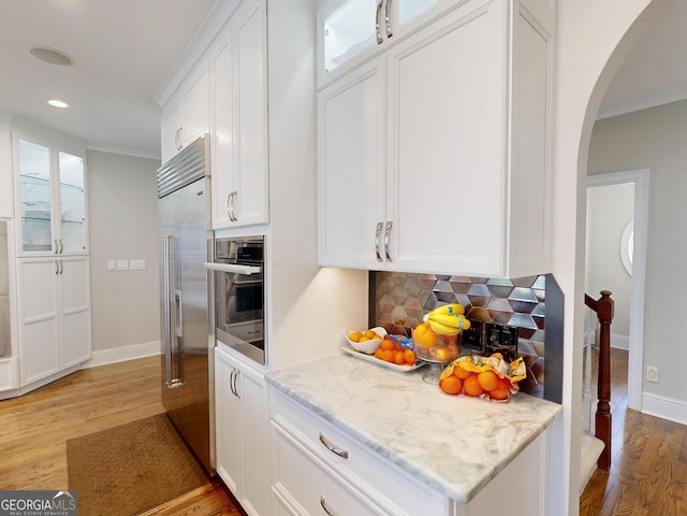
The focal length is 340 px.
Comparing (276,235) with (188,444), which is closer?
(276,235)

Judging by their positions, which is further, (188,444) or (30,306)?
(30,306)

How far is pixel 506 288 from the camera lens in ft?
4.34

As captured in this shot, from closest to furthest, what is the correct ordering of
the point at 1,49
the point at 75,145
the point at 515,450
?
the point at 515,450
the point at 1,49
the point at 75,145

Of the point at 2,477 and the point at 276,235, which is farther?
the point at 2,477

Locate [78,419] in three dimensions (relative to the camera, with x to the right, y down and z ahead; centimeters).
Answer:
(-216, 132, 280)

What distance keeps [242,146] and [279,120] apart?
26 cm

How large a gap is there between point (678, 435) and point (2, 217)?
18.8ft

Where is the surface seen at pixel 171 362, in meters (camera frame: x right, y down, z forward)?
(-1.22, 0.74, 2.42)

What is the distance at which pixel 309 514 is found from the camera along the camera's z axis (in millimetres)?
1215

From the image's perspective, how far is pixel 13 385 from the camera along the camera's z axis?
3.10m

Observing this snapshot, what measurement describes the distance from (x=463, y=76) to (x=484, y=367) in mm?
952

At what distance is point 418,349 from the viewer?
1.37m

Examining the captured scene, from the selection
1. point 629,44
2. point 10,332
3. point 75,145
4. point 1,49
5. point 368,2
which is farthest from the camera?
point 75,145

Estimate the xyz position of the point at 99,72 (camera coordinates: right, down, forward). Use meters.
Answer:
(-1.62, -1.23, 2.28)

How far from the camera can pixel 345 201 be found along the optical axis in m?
1.45

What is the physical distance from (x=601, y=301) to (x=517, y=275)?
1669 millimetres

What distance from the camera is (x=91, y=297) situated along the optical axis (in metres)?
3.95

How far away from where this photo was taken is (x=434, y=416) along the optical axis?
1.07 m

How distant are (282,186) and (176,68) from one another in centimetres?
144

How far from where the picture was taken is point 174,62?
2.19 metres

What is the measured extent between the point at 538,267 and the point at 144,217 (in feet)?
14.8

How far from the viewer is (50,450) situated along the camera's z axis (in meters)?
2.36
